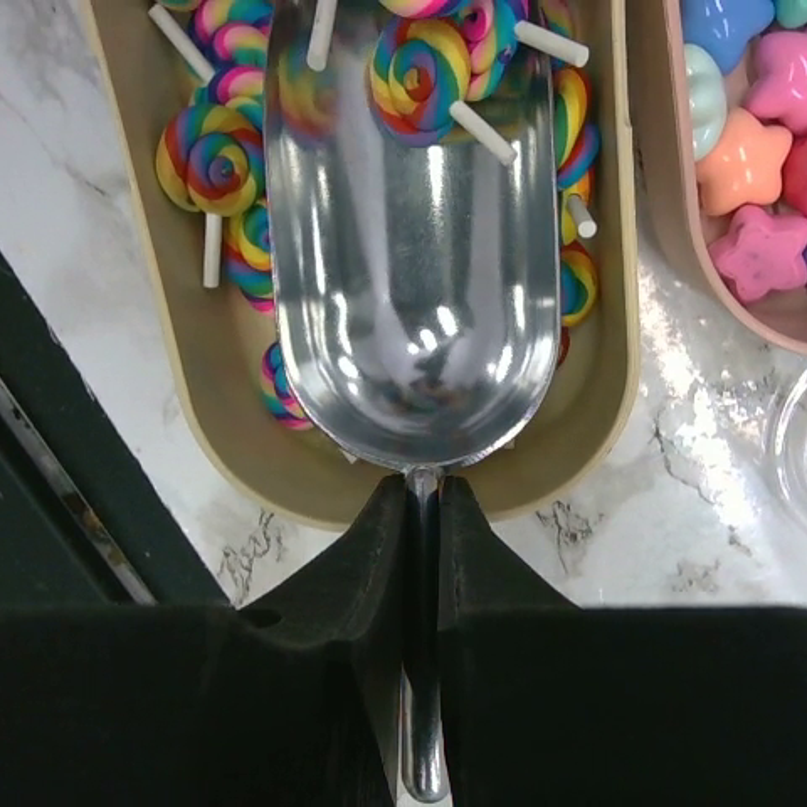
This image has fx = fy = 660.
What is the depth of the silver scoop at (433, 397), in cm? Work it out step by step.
Physical size ≈ 4.8 cm
Endpoints: (301, 403), (545, 392)
Size in the image = sqrt((545 - 301)^2 + (403 - 392)^2) = 244 px
Distance = focal length * physical size / size in the image = 660 * 4.8 / 244 = 13.0 cm
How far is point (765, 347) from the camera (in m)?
0.182
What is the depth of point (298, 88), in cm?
12.8
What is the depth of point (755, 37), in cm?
14.8
